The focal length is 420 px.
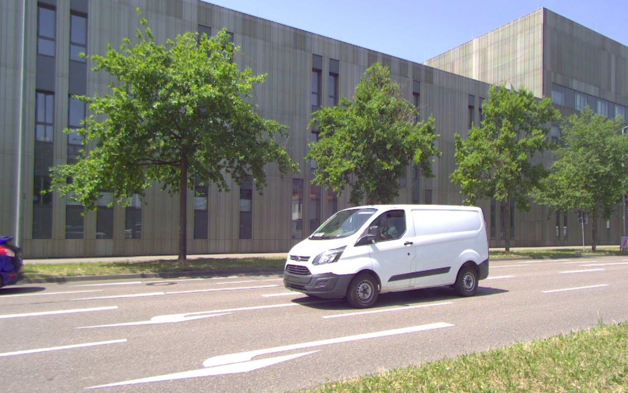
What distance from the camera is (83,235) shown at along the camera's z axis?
20260 millimetres

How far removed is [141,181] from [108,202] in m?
1.97

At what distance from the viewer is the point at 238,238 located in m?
24.3

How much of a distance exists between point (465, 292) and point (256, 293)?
4.64 metres

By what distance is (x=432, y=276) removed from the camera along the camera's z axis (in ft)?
28.8

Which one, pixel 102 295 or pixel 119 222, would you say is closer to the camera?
pixel 102 295

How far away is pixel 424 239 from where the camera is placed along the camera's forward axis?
8722mm

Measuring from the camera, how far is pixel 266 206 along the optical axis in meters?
25.4

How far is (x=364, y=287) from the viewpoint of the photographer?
7.88m

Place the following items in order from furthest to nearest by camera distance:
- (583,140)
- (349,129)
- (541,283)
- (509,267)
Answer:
(583,140), (349,129), (509,267), (541,283)

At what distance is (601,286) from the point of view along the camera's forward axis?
10256 mm

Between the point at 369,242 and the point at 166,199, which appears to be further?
the point at 166,199

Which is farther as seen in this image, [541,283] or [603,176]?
[603,176]

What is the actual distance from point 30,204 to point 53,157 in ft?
7.59

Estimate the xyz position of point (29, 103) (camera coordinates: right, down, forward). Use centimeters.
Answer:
(-1309, -409, 1945)

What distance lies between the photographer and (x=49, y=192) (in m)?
19.6

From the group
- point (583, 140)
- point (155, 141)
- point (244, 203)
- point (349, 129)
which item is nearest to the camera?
point (155, 141)

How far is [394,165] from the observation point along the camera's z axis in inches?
794

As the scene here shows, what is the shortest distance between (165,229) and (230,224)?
11.9 feet

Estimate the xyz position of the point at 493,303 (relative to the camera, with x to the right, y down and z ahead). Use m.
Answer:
(3.38, 1.93, 7.83)

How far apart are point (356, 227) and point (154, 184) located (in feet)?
53.7

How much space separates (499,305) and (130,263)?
12990 millimetres

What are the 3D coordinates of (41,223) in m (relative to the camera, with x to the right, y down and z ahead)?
(-12.69, 1.22, 19.39)
